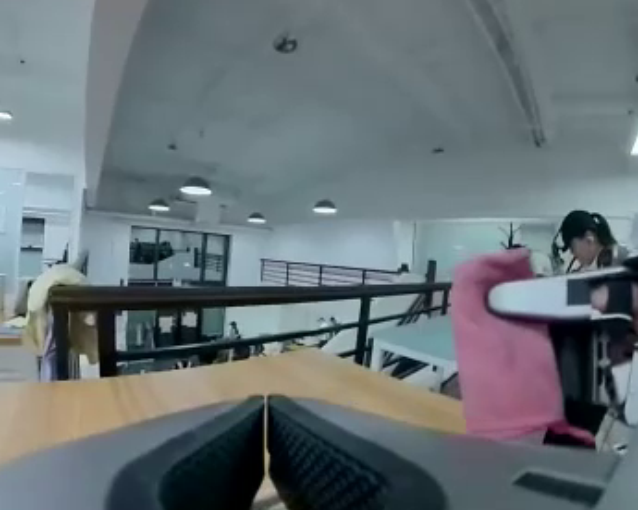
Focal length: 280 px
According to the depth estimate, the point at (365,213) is 5.53 m from the camera.
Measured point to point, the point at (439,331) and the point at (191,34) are 3.35 m apart.
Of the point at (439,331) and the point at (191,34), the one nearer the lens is the point at (439,331).
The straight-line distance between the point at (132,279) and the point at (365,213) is 5.15 m.
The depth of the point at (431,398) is 0.79 m.
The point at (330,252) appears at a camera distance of 6.53 m.
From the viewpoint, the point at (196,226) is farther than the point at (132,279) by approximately 1.10 m.
